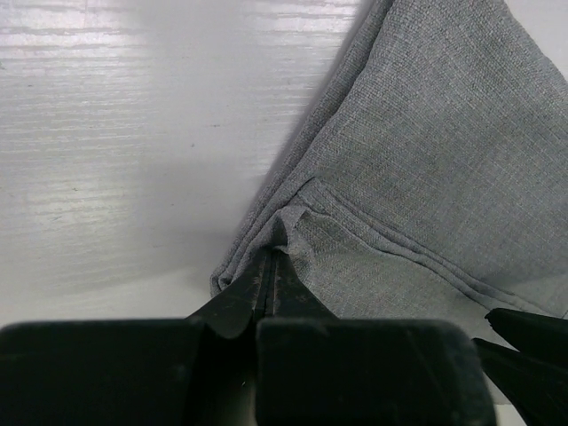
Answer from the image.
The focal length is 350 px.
true distance the spot at pixel (55,182) to the napkin at (426,160): 151mm
the spot at pixel (31,367)/the napkin at (426,160) farther from lens: the napkin at (426,160)
the spot at pixel (96,252) distance from the spot at pixel (13,138): 50mm
depth of the spot at pixel (13,138): 115mm
